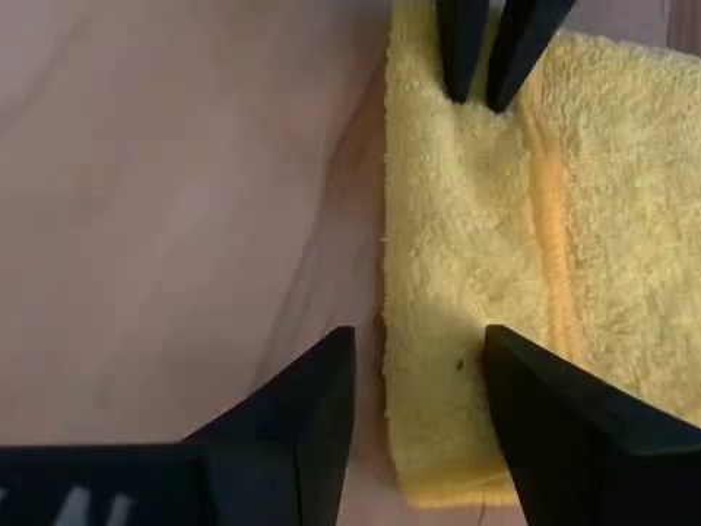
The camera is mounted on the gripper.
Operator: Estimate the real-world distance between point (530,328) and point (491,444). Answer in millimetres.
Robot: 31 mm
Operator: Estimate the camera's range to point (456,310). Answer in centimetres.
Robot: 11.3 cm
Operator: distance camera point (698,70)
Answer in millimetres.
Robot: 154 mm
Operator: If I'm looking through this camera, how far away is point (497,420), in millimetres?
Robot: 94 mm
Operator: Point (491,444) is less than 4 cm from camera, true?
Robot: No
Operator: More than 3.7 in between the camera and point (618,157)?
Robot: Yes
